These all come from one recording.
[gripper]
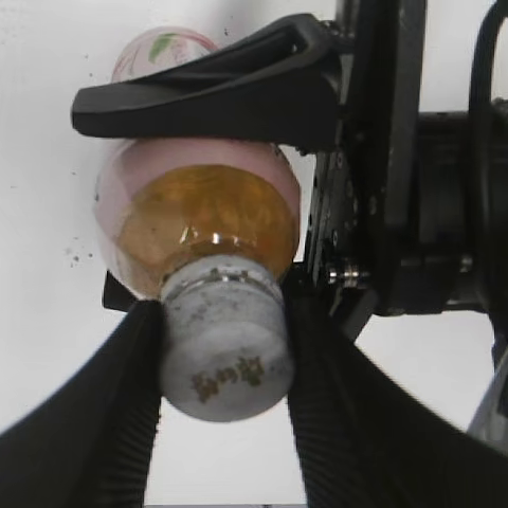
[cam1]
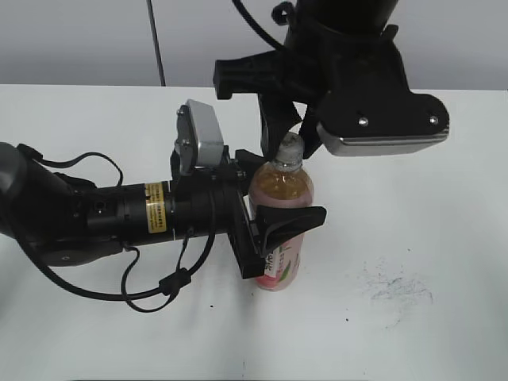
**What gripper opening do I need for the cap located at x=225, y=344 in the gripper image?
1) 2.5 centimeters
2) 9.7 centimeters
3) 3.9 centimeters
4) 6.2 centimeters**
1) 2.5 centimeters

